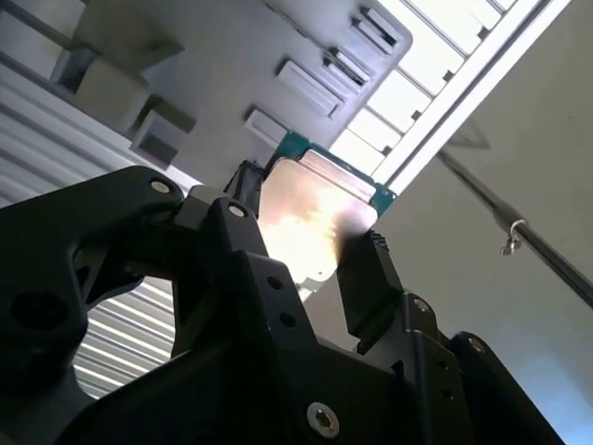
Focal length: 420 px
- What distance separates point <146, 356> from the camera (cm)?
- roughly 49.3 centimetres
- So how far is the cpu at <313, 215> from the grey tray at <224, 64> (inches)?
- roughly 9.3 inches
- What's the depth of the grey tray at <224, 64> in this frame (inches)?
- roughly 13.2 inches
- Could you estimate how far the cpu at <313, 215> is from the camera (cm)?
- roughly 14.4 centimetres
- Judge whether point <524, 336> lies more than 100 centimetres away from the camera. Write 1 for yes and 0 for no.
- 1
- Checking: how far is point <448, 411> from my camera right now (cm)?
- roughly 7.7 centimetres
